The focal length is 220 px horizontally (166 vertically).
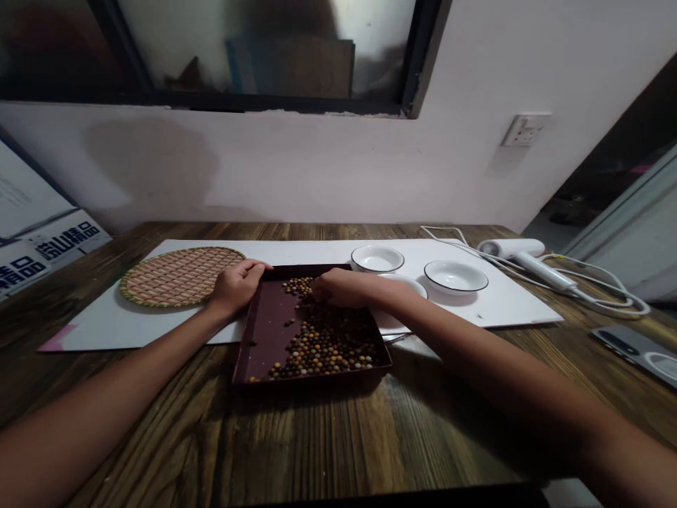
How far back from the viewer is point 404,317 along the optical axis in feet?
0.887

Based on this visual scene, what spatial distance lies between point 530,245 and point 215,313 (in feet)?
2.313

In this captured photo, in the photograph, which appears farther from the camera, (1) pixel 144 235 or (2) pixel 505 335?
(1) pixel 144 235

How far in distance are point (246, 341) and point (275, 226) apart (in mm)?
486

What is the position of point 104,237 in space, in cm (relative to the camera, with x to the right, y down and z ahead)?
(-70.9, -6.7, 65.9)

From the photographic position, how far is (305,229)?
69.6 cm

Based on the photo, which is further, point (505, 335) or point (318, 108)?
point (318, 108)

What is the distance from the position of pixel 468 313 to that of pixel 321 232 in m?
0.460

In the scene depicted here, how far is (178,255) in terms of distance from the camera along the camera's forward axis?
0.485 m

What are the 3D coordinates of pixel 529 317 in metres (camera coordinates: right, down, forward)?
(0.330, 0.146, 0.387)

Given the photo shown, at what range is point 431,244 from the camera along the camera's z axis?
603mm

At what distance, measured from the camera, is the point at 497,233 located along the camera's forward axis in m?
0.755

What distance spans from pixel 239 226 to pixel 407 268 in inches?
20.74

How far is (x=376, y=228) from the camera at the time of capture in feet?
2.380

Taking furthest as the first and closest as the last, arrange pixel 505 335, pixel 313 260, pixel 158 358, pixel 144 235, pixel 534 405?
pixel 144 235, pixel 313 260, pixel 505 335, pixel 158 358, pixel 534 405

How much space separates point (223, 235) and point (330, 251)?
32.6cm

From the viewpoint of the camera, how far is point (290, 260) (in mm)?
521

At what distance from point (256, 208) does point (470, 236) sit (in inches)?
26.97

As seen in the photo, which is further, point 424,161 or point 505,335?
point 424,161

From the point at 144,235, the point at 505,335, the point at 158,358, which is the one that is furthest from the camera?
the point at 144,235

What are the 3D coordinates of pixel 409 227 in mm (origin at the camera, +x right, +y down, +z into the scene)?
(234, -118, 741)

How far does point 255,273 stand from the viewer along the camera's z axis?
14.23 inches

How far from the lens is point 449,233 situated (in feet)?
2.354
